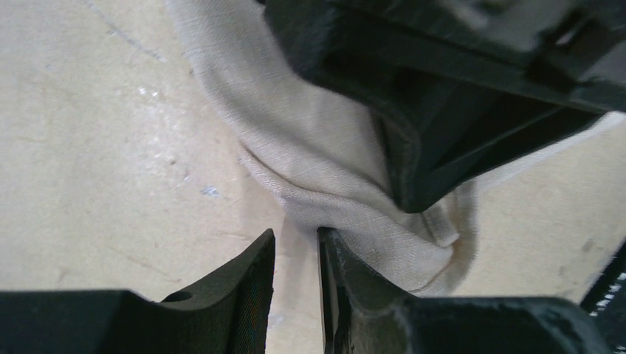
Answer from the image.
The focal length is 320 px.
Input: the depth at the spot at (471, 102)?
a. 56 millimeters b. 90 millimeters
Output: b. 90 millimeters
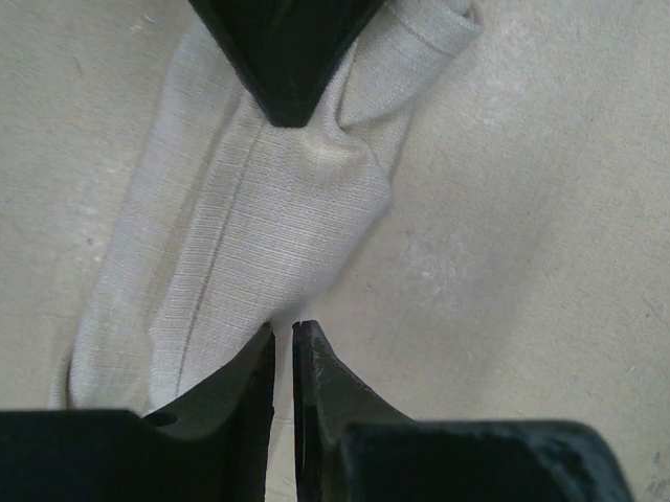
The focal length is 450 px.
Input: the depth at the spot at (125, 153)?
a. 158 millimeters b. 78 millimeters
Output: a. 158 millimeters
